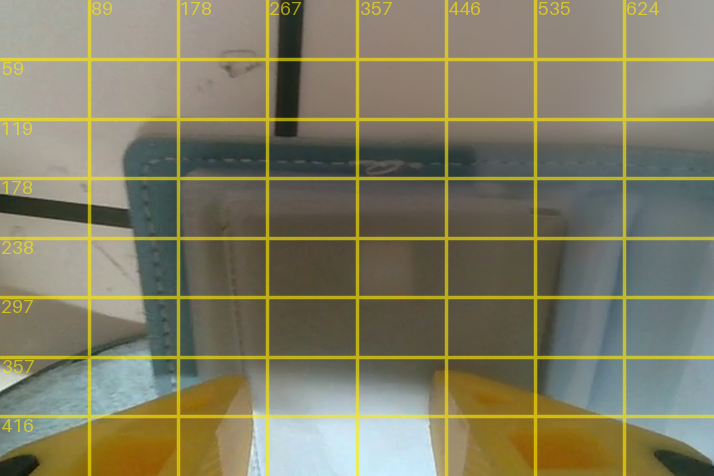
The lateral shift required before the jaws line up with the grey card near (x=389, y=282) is 8 mm right.
